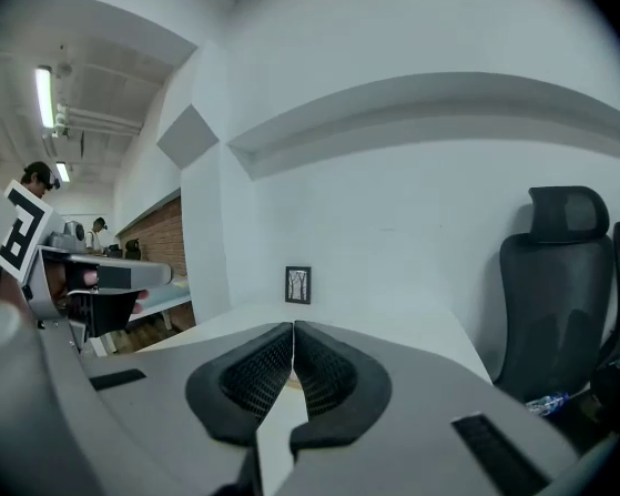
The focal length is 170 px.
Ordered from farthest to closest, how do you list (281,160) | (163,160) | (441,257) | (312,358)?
(163,160) → (281,160) → (441,257) → (312,358)

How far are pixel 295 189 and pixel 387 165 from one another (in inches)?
15.03

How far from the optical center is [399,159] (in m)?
0.52

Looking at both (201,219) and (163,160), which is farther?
(163,160)

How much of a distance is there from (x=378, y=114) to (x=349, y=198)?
34.1 cm

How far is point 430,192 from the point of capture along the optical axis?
0.49m

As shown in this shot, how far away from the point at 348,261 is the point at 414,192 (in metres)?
0.34

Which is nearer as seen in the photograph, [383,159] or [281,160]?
[383,159]

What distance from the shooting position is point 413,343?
15.83 inches

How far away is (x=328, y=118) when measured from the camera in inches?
20.96

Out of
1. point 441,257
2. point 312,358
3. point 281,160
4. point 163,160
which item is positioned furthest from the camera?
point 163,160

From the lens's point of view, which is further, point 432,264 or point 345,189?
point 345,189

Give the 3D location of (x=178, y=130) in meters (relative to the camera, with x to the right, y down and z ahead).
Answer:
(-0.604, -0.539, 0.530)

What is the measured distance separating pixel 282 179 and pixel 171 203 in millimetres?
1233

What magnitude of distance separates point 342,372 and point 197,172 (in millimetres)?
958

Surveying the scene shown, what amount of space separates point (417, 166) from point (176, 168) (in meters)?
1.39

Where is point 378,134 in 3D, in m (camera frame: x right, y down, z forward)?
(0.267, -0.421, 0.535)

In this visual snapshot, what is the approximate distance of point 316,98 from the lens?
0.43 meters

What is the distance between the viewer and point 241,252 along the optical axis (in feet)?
2.34

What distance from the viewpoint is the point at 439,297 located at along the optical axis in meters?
0.51

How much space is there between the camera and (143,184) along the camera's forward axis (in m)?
1.28

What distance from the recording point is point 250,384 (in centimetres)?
6.5

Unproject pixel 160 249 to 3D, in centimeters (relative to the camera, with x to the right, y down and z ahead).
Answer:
(-160.0, 3.8, 141.1)
